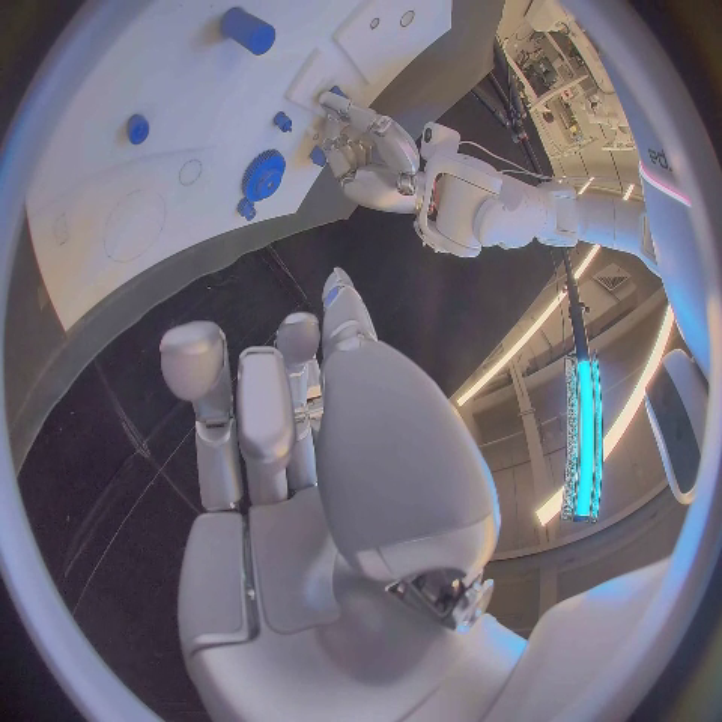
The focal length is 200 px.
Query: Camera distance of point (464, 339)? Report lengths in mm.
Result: 1158
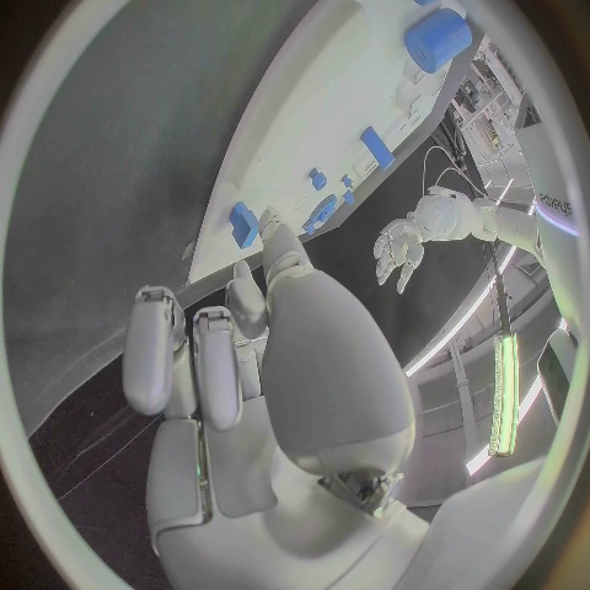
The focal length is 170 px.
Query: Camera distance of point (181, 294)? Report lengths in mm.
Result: 176
